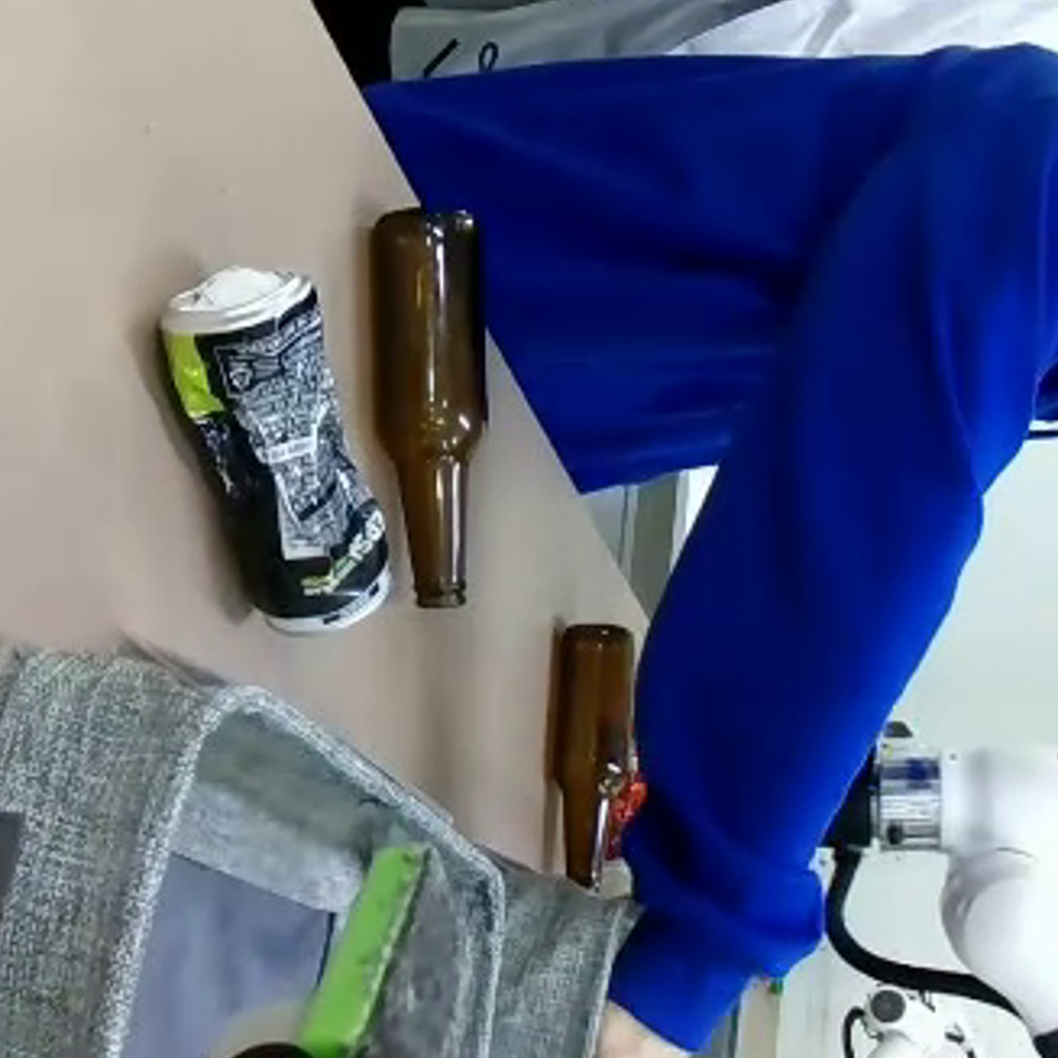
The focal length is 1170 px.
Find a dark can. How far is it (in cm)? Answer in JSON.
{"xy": [244, 338], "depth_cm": 38.1}
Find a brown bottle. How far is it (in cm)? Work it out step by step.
Pixel: (422, 283)
Opposite edges: (424, 211), (439, 605)
Apparent size = sqrt((439 - 424)^2 + (605 - 211)^2) = 394 px
Real size ≈ 19.0 cm
Distance from the camera = focal length * real size / apparent size = 1170 * 19.0 / 394 = 56.4 cm
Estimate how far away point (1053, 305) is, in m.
0.55
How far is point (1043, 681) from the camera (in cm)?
361.0
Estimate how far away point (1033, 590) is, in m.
3.31
